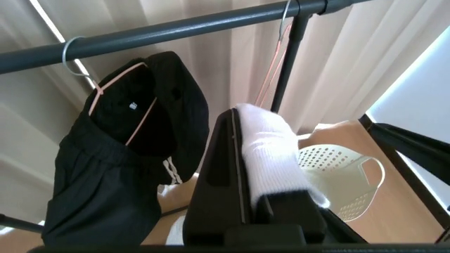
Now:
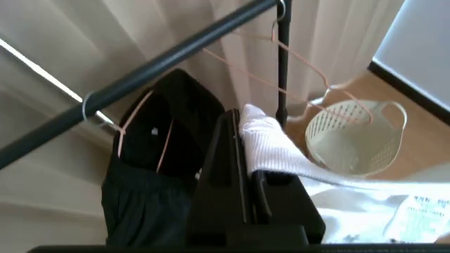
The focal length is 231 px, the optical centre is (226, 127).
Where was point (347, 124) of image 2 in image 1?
[328, 167]
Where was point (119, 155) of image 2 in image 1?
[89, 114]
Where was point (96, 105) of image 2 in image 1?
[80, 51]
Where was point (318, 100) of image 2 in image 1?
[306, 135]
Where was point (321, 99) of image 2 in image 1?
[309, 135]
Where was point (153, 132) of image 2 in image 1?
[131, 106]
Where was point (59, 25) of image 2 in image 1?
out of view
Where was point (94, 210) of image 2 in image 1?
[47, 174]
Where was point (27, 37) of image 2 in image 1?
out of view
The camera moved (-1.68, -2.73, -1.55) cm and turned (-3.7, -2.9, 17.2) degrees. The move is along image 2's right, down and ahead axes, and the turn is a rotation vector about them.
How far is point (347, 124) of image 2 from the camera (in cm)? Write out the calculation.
Same point in image 1: (328, 167)
Lens distortion: small
With the camera's turn undone = (328, 167) rotated by (3.7, 2.9, -17.2) degrees = (347, 119)
Disparity in y = 119 - 124 = -5 px, too small to triangulate
Depth: about 127.9 cm
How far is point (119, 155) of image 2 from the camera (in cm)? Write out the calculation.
Same point in image 1: (89, 114)
Lens distortion: small
With the camera's turn undone = (89, 114) rotated by (3.7, 2.9, -17.2) degrees = (104, 138)
Disparity in y = 138 - 155 = -17 px
Pixels from centre = 138 - 127 = 11 px
Depth = (focal length * move down - pixels from centre * move ahead) / disparity = (231 * (-2.73) - 11 * (-1.55)) / (-17) = (-630.63 - (-17.05)) / (-17) = -613.58 / (-17) = 36.1 cm
